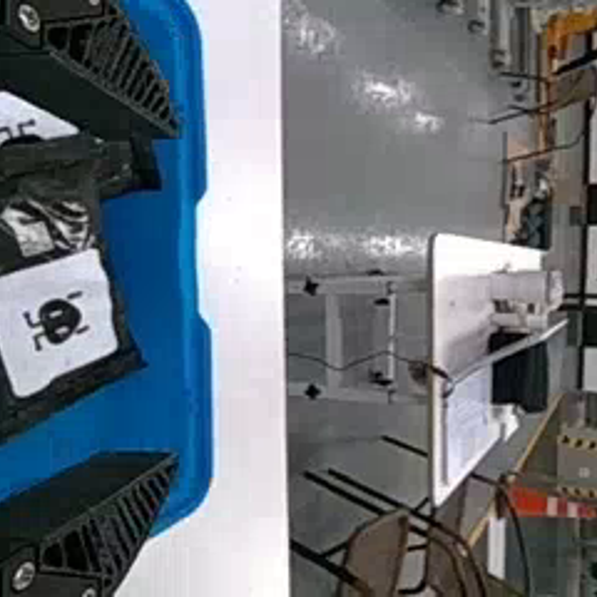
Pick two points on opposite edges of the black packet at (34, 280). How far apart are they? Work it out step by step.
Physical span ~ 13.9 cm
Endpoints: (29, 144), (40, 418)
Span in the image = sqrt((40 - 29)**2 + (418 - 144)**2) = 274 px
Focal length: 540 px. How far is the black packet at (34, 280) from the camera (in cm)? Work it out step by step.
Distance = focal length * physical span / span in the image = 540 * 13.9 / 274 = 27.4 cm
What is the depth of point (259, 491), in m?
0.534
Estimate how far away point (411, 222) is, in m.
2.867
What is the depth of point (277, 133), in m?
0.537
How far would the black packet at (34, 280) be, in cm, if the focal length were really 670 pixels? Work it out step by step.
Distance = focal length * physical span / span in the image = 670 * 13.9 / 274 = 34.0 cm
